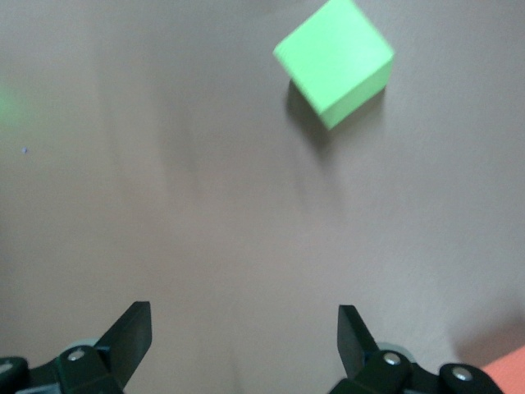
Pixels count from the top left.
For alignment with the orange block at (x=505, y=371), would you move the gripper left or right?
right
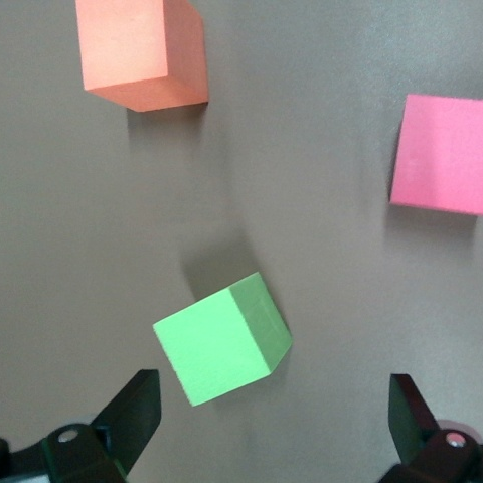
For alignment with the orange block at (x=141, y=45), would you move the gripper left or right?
left
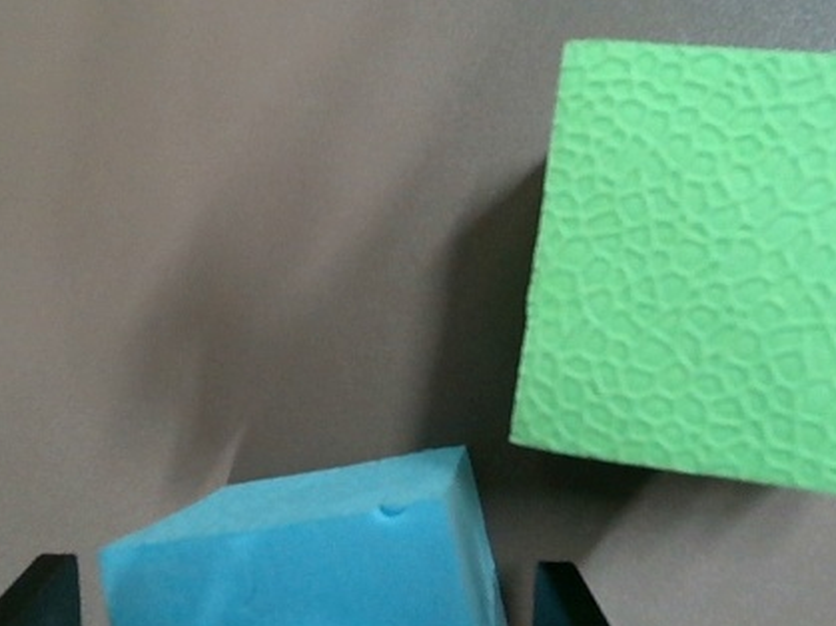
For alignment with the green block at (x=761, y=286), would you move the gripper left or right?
right
